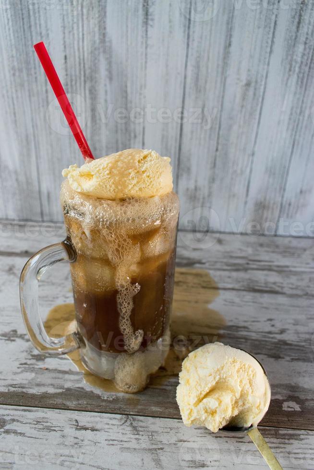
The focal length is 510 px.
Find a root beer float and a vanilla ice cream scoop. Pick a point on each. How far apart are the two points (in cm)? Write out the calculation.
Root beer float: at (122, 262), depth ~ 37.6 cm
Vanilla ice cream scoop: at (123, 175), depth ~ 36.1 cm
Gap across the image ~ 6.2 cm
Depth gap = 37.6 - 36.1 = 1.5 cm
Total distance = sqrt(gap across the image**2 + depth gap**2) = sqrt(6.2**2 + 1.5**2) = 6.4 cm
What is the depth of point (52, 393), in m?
0.404
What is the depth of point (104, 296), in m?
0.390
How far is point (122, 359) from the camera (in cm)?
41.3
